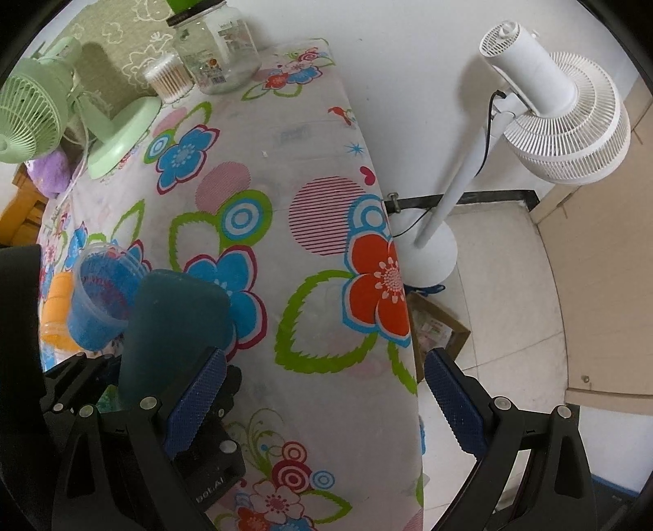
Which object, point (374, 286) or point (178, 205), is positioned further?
point (178, 205)

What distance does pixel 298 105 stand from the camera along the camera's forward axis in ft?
0.693

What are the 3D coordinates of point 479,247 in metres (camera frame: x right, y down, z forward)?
(0.627, -0.128, 0.869)

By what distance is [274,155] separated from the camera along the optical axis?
0.645 feet

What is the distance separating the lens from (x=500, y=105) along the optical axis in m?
0.253

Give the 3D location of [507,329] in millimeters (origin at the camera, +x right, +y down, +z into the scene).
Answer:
(721, 195, 783)

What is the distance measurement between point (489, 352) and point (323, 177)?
0.935m

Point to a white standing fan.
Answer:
(555, 122)

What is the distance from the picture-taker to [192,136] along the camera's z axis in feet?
0.741

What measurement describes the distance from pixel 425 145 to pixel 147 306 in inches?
27.36

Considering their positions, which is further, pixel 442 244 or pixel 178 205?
pixel 442 244

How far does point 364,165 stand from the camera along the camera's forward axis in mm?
183

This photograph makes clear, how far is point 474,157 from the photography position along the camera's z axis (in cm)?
39.4

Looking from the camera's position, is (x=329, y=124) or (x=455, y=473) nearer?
(x=329, y=124)

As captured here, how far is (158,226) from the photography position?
0.651ft

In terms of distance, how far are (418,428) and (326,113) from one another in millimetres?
271

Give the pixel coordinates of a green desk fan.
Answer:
(36,119)

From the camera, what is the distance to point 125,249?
20.1 cm

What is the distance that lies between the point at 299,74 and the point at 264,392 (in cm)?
33.2
